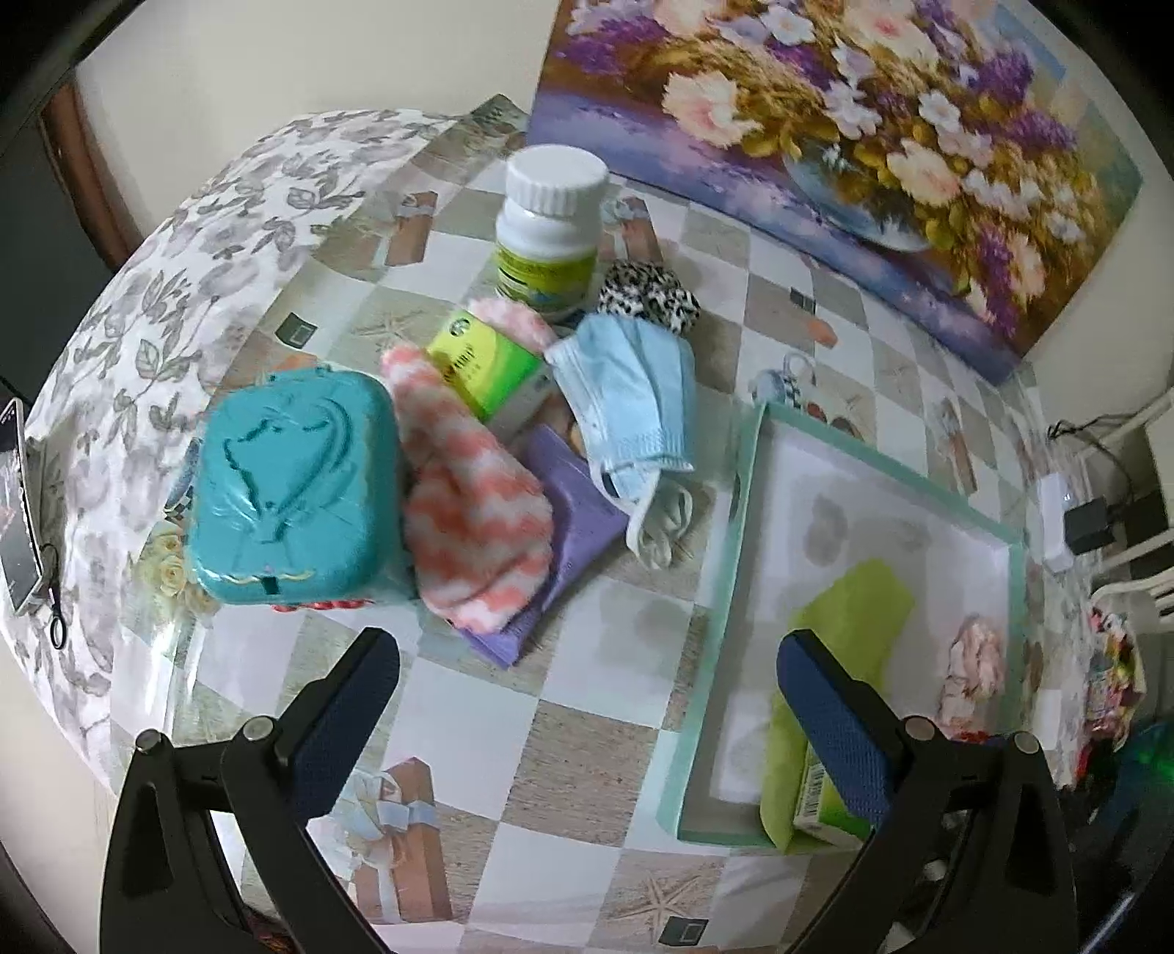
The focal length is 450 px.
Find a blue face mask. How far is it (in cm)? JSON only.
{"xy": [621, 372], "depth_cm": 19.5}
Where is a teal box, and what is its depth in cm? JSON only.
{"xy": [295, 494], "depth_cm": 12.1}
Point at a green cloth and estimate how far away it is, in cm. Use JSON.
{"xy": [858, 617], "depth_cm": 22.7}
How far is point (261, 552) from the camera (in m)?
0.11
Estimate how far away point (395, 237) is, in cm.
26.9
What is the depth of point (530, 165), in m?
0.17
